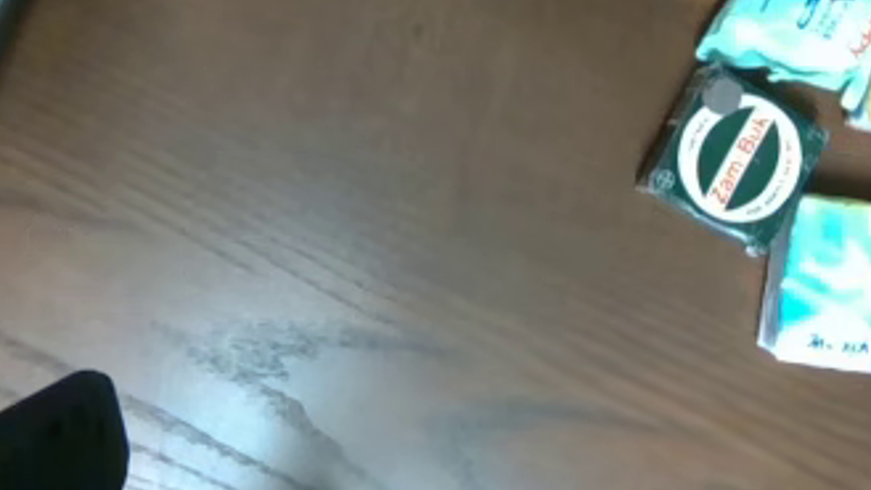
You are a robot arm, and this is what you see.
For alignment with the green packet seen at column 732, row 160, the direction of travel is right.
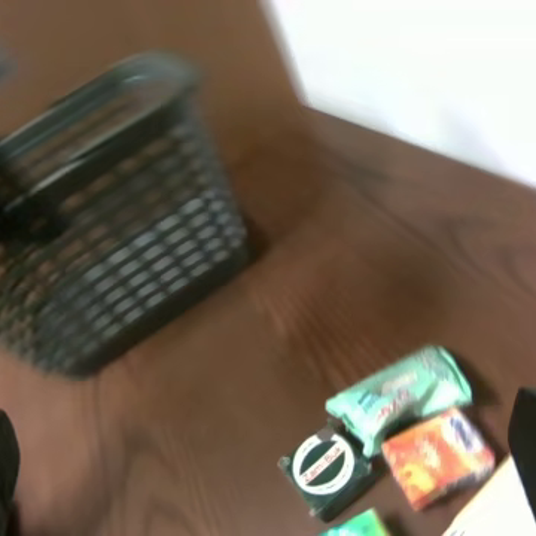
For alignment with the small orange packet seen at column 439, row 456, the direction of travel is right.
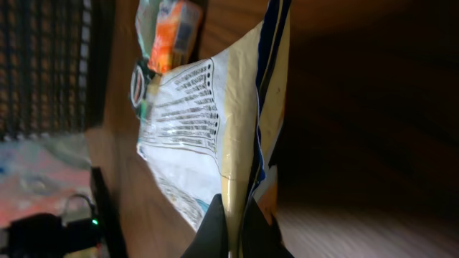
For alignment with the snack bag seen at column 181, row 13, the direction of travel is left.
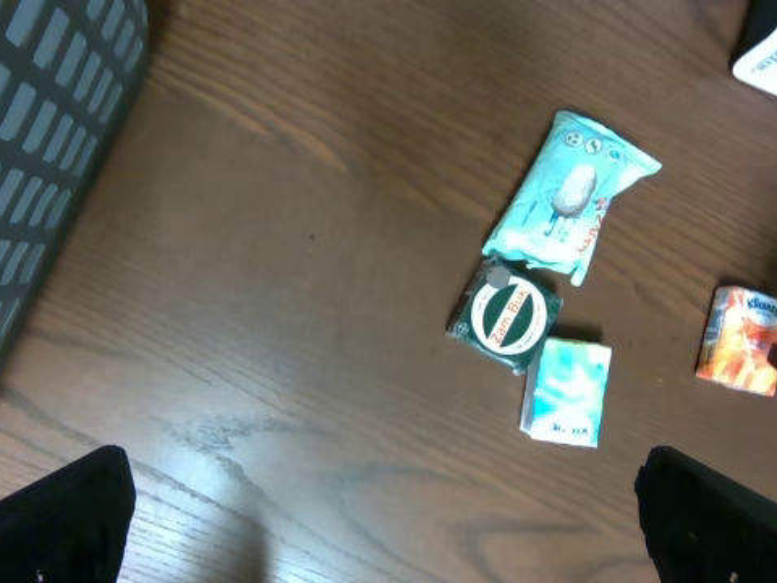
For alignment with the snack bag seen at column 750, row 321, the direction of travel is right.
